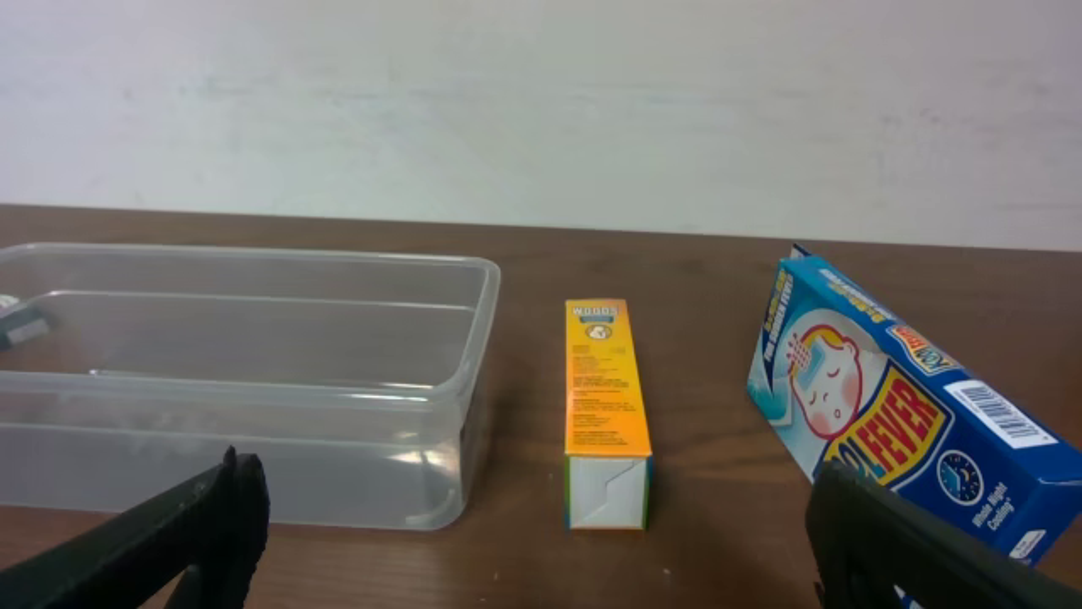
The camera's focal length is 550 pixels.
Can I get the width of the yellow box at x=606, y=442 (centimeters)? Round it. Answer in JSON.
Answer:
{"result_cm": 4}
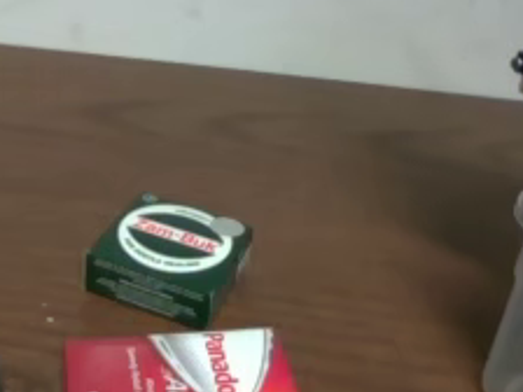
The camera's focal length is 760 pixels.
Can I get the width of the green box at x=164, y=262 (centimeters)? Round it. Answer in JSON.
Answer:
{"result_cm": 7}
